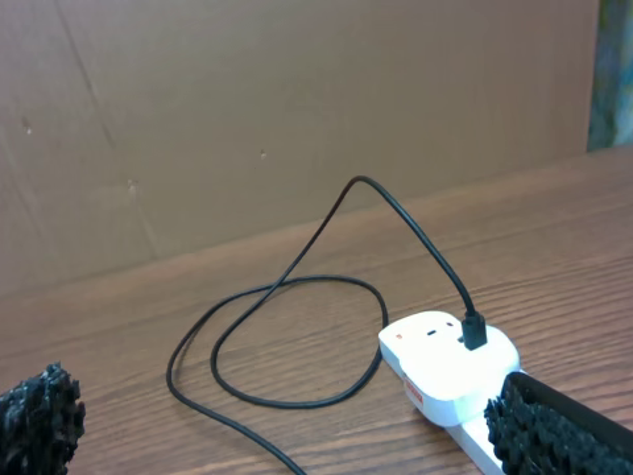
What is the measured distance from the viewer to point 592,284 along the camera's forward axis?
386mm

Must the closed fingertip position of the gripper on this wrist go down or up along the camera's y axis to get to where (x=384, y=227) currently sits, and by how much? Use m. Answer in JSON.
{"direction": "up", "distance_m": 0.048}

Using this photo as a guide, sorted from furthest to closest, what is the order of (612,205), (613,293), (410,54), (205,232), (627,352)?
(205,232) > (410,54) > (612,205) > (613,293) > (627,352)

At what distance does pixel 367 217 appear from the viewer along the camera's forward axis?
608 millimetres

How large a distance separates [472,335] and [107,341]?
0.382m

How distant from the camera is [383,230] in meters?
0.560

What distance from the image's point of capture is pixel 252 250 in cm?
59.0

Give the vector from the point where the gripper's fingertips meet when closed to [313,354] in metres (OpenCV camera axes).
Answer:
(0.002, 0.068, 0.283)

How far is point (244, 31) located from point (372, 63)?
17.1cm

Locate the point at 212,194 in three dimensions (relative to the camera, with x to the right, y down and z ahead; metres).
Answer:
(-0.149, -0.062, 0.607)

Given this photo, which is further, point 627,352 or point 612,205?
point 612,205

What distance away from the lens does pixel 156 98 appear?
21.54 inches

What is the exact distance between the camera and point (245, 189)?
0.610m

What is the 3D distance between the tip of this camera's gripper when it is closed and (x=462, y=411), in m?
0.201

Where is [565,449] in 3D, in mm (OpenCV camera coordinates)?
(43, 37, 76)

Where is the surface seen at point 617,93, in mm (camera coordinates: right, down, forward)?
(427, -205, 626)

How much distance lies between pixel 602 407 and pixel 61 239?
650mm

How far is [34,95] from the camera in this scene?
1.724 ft

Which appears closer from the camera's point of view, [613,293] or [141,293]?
[613,293]

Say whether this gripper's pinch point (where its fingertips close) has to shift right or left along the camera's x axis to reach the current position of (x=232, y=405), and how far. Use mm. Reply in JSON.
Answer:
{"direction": "left", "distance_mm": 63}

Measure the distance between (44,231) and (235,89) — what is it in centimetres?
34.5

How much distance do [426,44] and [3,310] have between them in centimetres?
69.2

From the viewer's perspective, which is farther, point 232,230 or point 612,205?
point 232,230

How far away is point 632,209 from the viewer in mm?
482

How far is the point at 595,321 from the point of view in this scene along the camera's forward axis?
34.7cm

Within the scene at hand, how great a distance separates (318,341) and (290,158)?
0.295 m

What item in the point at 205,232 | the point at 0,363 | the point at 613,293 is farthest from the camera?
the point at 205,232
